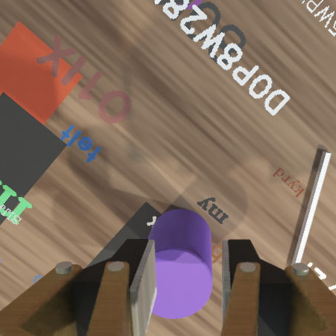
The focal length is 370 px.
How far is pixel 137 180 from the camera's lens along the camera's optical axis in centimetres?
19.3

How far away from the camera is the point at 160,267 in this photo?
15.0cm

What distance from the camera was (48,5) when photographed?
17.8 cm

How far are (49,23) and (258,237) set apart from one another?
0.147 m

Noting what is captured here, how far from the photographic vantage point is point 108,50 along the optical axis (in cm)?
18.0

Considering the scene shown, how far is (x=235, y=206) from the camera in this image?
191mm

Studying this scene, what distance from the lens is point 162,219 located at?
18.5cm

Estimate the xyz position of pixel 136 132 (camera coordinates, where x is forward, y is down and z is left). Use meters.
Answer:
(0.187, -0.018, 0.015)

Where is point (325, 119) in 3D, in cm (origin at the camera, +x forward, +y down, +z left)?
(17.6, -2.4, -7.8)

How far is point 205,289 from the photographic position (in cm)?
15.0

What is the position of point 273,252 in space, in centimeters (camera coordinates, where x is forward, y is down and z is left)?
(19.4, 4.6, -5.7)

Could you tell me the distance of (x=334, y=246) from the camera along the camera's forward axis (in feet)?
0.623

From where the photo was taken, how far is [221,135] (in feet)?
0.601

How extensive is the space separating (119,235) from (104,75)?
8.2cm
